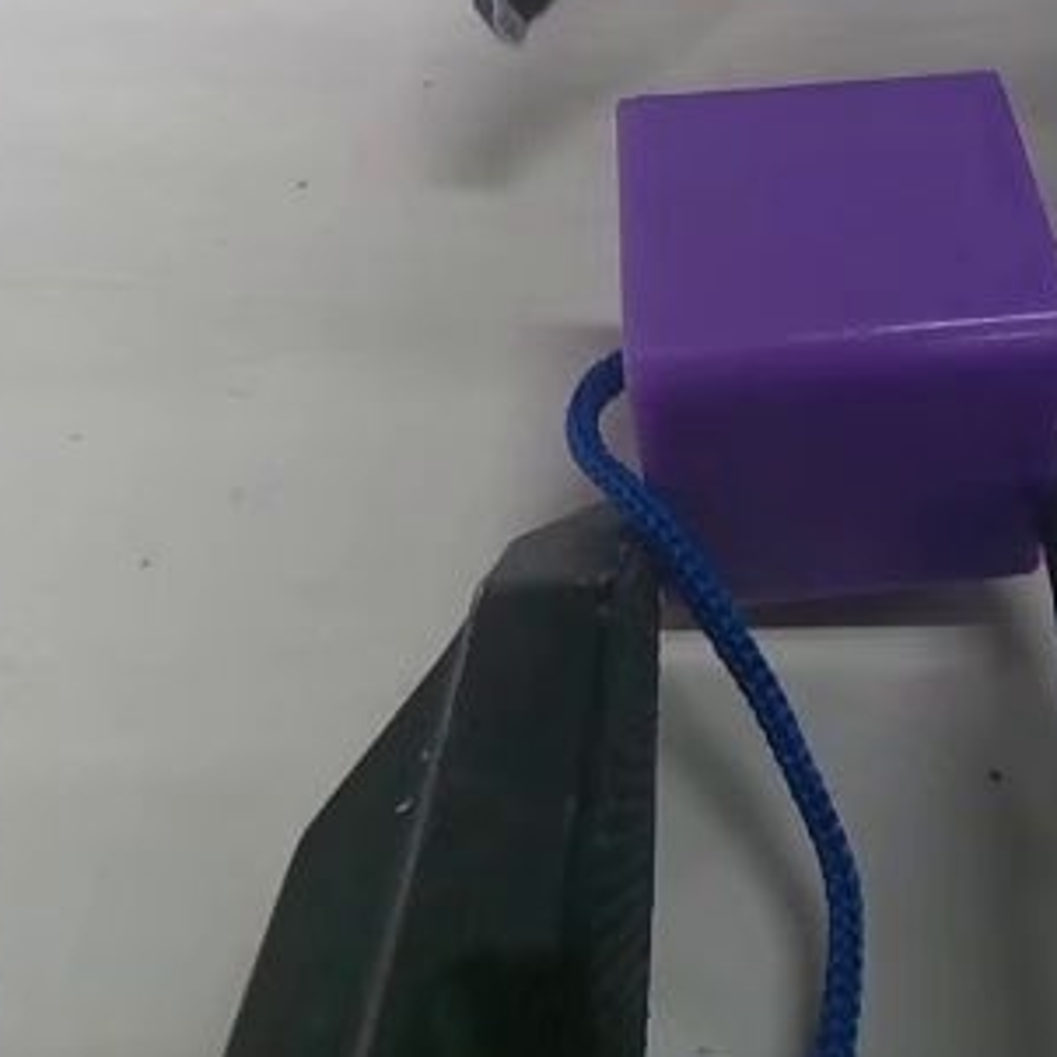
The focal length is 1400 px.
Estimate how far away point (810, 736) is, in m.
0.10
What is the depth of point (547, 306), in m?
0.13
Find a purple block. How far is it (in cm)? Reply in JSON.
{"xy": [838, 334], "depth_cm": 9.0}
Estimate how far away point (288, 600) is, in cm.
10.8
